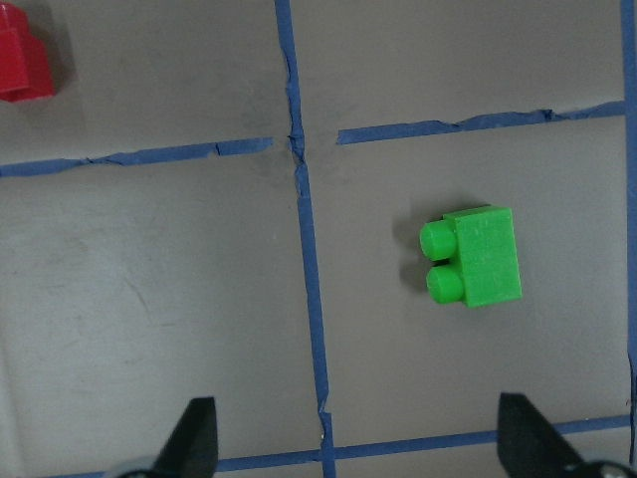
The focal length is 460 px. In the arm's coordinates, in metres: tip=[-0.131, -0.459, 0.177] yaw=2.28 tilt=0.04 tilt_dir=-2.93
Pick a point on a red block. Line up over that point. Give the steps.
Red block: pixel (25, 72)
Where the gripper would land: (332, 298)
Offset right in the picture ~ -0.191 m
Offset up in the picture ~ 0.158 m
Picture right, in the arm's axes = (cos(yaw), sin(yaw)) = (cos(2.28), sin(2.28)) = (-0.651, 0.759)
Picture up, in the arm's axes = (-sin(yaw), cos(yaw)) = (-0.759, -0.651)
Move = offset right * picture right + offset up * picture up = -0.191 * (-0.651, 0.759) + 0.158 * (-0.759, -0.651) = (0.004, -0.248) m
Target = tip + move = (-0.131, -0.459) + (0.004, -0.248) = (-0.127, -0.707) m
Length of the move = sqrt(0.004**2 + (-0.248)**2) = 0.248 m
Already lined up (within 0.02 m)? 0.248 >= 0.02, so no
